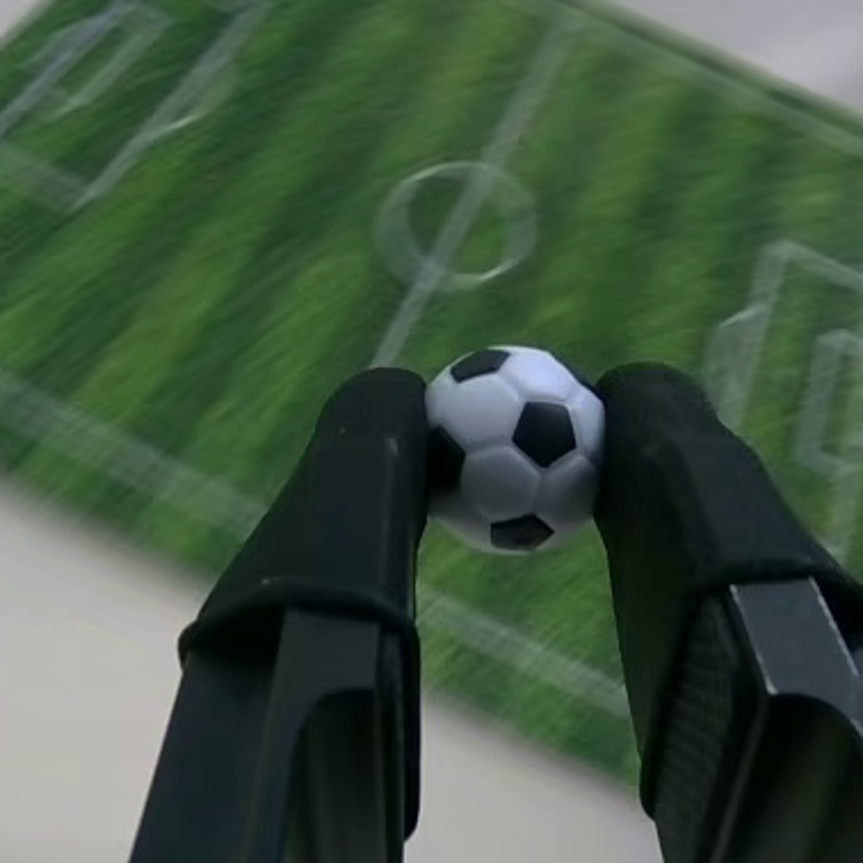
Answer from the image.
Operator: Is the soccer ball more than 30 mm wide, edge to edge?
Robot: no
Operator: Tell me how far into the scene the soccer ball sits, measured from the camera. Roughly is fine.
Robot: 85 mm
